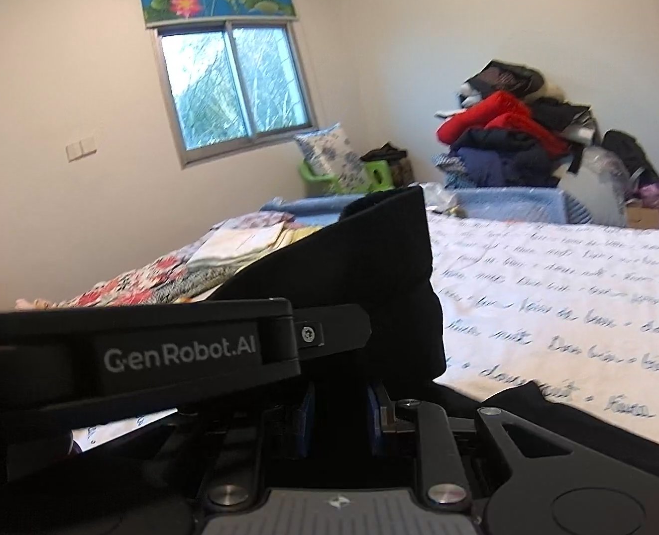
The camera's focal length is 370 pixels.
The surface at (455, 95) has a depth from the camera of 2.31 m.
Measured from the camera, the surface at (450, 63) is 2.22 m away.
From the lens, the surface at (544, 86) is about 1.69 m away.
